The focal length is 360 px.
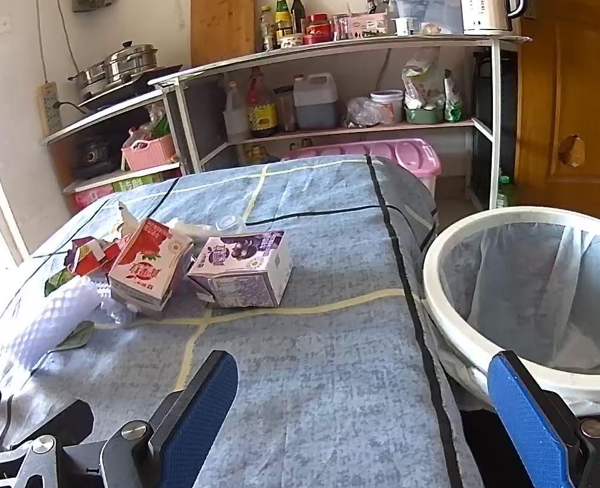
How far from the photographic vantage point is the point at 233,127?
1.359 metres

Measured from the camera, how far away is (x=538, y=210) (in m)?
0.314

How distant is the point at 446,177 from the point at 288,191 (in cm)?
117.4

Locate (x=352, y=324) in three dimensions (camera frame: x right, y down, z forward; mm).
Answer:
(35, 54, 234)

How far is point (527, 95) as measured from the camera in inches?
36.99

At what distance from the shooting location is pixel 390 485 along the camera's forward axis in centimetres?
13.4

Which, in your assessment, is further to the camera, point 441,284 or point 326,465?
point 441,284

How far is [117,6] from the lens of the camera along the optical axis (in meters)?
1.307

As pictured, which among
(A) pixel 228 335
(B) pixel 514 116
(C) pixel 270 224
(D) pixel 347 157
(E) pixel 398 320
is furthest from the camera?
(B) pixel 514 116

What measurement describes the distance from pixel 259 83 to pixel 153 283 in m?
1.193

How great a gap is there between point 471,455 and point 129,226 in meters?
0.404

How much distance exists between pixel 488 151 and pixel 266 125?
85.4 cm

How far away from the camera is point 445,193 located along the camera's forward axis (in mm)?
1449

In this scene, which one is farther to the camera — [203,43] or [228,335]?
[203,43]

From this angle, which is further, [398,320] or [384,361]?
[398,320]

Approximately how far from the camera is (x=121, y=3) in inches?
51.16

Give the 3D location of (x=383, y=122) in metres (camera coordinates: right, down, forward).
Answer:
(0.295, -0.452, 1.240)

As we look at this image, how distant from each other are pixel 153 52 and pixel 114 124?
330 mm

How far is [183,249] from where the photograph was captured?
29.9 centimetres

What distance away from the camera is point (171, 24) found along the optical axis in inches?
52.60

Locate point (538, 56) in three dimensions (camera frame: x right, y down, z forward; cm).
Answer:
(74.5, -63.8, 85.3)

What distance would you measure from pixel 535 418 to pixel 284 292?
0.747 ft

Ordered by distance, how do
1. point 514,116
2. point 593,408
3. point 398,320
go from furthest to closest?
1. point 514,116
2. point 398,320
3. point 593,408
